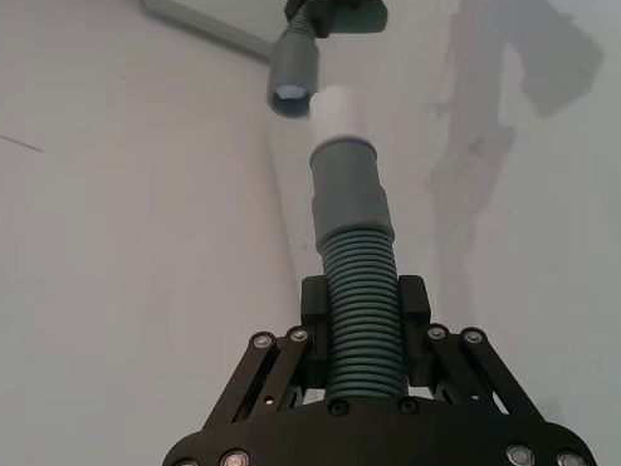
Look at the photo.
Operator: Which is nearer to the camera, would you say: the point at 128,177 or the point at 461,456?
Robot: the point at 461,456
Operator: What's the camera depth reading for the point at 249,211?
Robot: 77.6 centimetres
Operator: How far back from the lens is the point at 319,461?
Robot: 10.3 centimetres
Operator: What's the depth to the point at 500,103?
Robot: 43.2 centimetres
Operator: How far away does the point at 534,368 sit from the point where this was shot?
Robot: 31.0 centimetres
